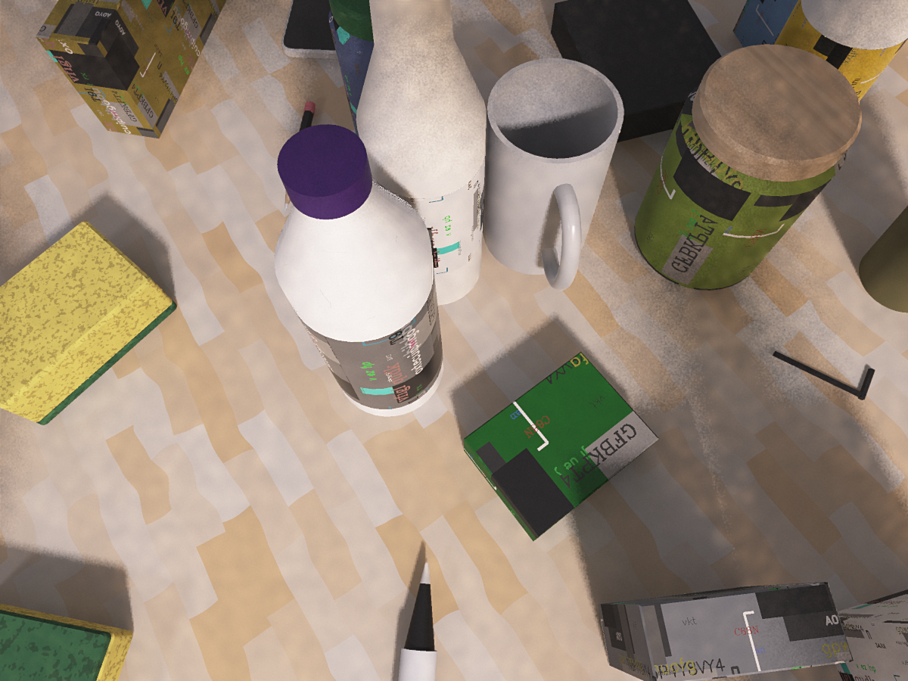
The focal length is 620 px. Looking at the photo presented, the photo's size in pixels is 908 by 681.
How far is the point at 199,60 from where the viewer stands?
0.490 meters

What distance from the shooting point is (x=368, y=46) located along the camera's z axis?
309 millimetres

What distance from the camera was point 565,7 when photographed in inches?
18.26

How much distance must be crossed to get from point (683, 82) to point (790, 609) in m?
0.343

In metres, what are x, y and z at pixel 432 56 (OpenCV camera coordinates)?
(-0.008, -0.109, 0.239)

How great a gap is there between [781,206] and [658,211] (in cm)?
7.0

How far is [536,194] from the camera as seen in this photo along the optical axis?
0.330 metres

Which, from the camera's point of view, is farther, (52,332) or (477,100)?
(52,332)

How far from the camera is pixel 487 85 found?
473 millimetres

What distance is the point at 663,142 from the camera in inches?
17.63

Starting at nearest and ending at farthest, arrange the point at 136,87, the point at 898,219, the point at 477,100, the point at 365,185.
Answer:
the point at 365,185
the point at 477,100
the point at 898,219
the point at 136,87

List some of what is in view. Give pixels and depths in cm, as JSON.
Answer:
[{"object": "sponge", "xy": [71, 321], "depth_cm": 36.0}]

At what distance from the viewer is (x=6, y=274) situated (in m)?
0.418

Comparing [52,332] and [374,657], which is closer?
[374,657]

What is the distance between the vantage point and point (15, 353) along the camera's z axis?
353mm

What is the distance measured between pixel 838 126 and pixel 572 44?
0.220 metres

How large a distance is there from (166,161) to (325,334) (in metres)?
0.273

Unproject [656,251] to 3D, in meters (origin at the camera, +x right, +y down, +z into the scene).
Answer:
(0.126, -0.055, 0.387)
